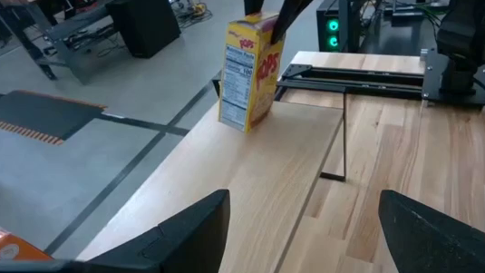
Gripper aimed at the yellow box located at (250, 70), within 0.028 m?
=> no
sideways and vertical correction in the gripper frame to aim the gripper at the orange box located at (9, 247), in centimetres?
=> left by 16.9 cm; down by 5.4 cm
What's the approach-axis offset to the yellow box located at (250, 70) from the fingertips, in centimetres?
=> 22.9 cm
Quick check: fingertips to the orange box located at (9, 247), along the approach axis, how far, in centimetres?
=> 4.4 cm
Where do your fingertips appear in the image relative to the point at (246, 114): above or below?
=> below
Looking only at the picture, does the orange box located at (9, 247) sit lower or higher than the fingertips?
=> lower
